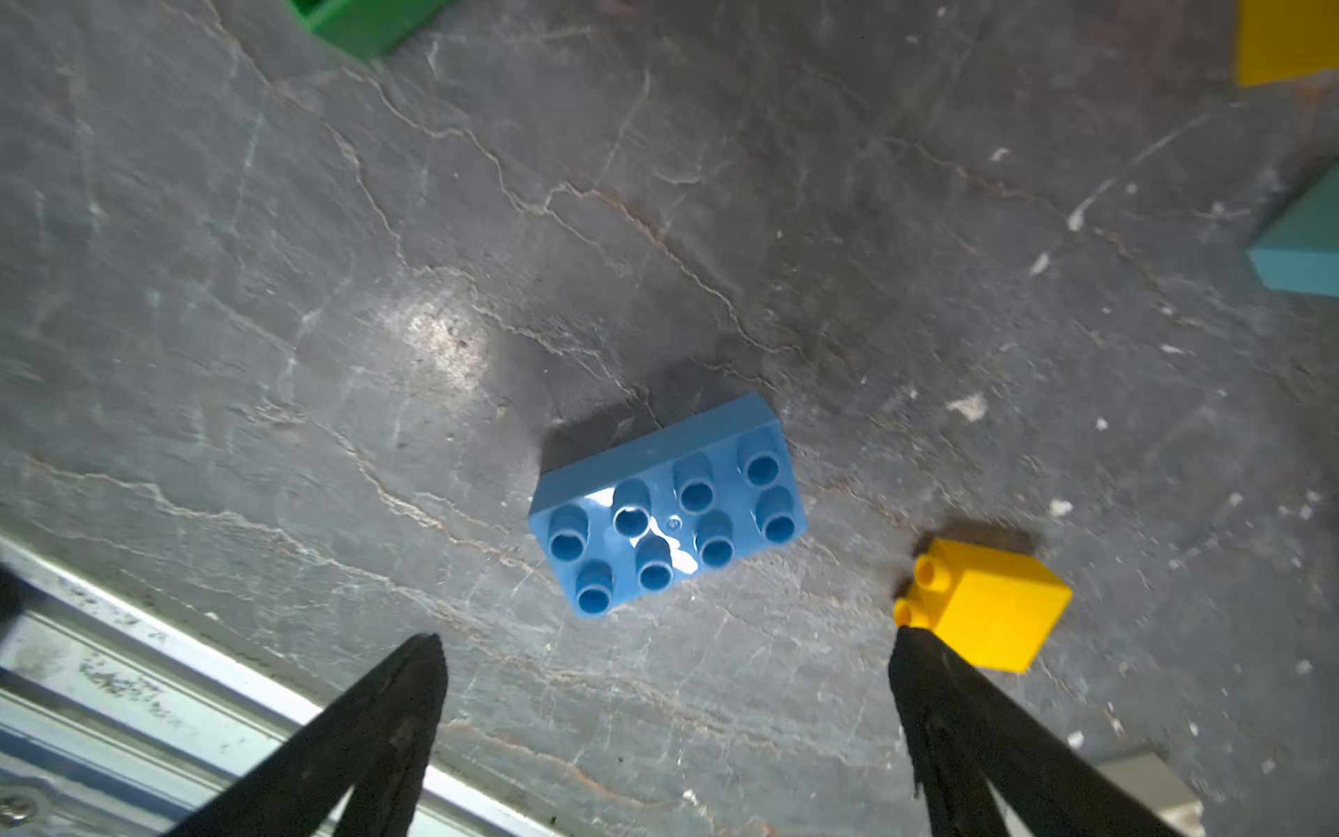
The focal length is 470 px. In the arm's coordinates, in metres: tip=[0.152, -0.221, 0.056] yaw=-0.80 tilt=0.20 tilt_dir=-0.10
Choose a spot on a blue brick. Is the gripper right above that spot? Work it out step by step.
Blue brick: pixel (667, 514)
Going straight down, the gripper lands at: (655, 591)
Gap right in the image ≈ 0.003 m
Gap up in the image ≈ 0.018 m
Image right, in the arm's axes = (cos(yaw), sin(yaw)) = (cos(-0.80), sin(-0.80)) = (0.697, -0.717)
Image up, in the arm's axes = (-sin(yaw), cos(yaw)) = (0.717, 0.697)
Move = gap right × image right + gap up × image up = 0.003 × (0.697, -0.717) + 0.018 × (0.717, 0.697) = (0.015, 0.010) m
New position = tip + move = (0.152, -0.221) + (0.015, 0.010) = (0.167, -0.211) m
Distance to move = √(0.015² + 0.010²) = 0.018 m
Lined up (within 0.02 m)? 0.018 < 0.02, so yes
